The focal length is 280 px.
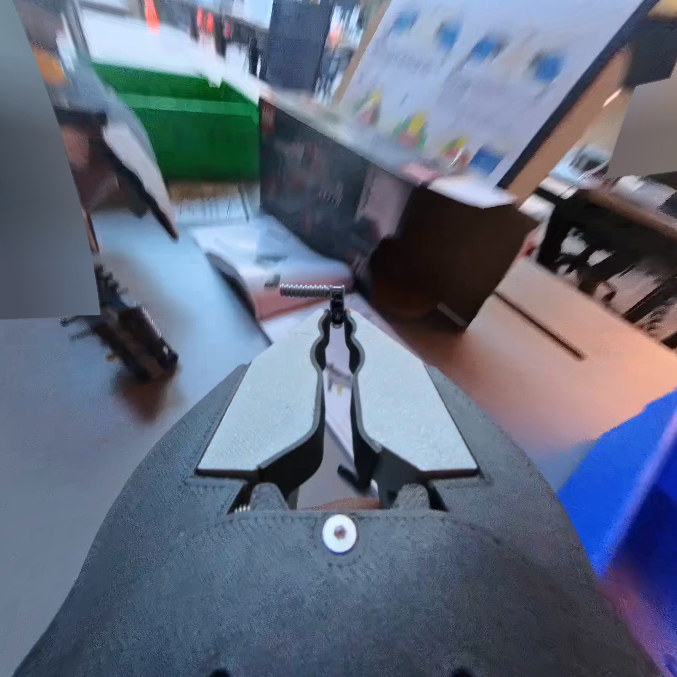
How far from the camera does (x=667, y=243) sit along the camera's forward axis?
1151 millimetres

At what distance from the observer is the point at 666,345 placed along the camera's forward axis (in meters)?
1.424

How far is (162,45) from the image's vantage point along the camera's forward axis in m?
1.162

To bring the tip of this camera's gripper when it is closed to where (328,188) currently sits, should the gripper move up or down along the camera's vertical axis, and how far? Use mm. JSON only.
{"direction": "up", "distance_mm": 157}

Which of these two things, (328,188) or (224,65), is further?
(224,65)

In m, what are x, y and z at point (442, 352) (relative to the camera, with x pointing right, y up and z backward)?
(0.116, -0.016, -0.318)

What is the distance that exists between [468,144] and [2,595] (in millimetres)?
529

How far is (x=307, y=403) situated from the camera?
81 mm

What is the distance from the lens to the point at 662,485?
0.830ft

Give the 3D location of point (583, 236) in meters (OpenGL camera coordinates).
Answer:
(1.288, 0.537, -1.494)

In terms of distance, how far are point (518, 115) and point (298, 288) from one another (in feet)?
1.160

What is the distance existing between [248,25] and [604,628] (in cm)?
419.8

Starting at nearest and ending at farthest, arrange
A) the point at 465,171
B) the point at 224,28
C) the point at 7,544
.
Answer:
the point at 7,544 → the point at 465,171 → the point at 224,28

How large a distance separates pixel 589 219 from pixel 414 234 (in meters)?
1.592

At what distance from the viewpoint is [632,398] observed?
331mm

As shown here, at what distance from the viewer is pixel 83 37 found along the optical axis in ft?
1.971

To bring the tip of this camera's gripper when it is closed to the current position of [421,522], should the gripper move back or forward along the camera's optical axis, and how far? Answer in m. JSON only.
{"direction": "back", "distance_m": 0.101}

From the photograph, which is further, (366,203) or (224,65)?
(224,65)

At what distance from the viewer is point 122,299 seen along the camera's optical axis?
199 mm

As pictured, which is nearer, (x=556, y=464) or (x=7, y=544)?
(x=7, y=544)

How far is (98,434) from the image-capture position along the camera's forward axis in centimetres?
19.7

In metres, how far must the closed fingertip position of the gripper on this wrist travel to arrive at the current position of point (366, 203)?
0.189

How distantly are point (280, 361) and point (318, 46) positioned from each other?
1788 millimetres

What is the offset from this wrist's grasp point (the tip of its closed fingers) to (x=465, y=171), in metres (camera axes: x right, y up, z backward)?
(0.157, 0.191, -0.195)

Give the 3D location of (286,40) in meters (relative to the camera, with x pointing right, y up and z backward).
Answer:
(-0.261, 1.483, -1.413)

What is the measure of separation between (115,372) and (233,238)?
0.737 feet

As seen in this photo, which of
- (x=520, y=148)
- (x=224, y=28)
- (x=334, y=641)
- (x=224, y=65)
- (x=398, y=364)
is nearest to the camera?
(x=334, y=641)
